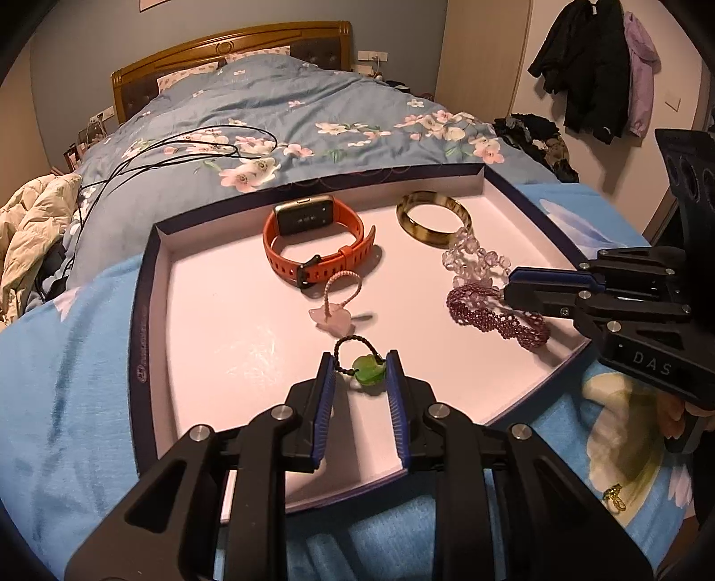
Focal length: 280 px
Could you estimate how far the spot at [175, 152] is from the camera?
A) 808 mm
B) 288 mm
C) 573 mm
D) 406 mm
D

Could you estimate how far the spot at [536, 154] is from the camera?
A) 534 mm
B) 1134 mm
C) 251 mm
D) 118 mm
B

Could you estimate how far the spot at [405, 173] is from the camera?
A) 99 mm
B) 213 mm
B

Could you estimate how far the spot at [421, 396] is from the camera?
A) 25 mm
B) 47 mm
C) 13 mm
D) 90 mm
D

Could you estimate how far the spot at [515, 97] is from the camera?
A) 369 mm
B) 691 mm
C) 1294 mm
C

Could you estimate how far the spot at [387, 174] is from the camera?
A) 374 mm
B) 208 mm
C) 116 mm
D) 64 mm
B

